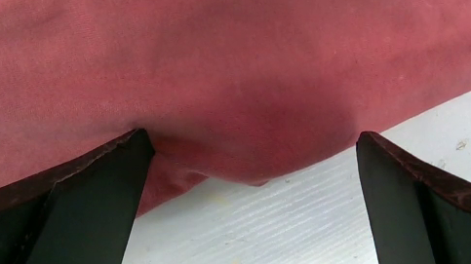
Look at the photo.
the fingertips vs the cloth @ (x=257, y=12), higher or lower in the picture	lower
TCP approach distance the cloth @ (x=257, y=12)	3.5 cm
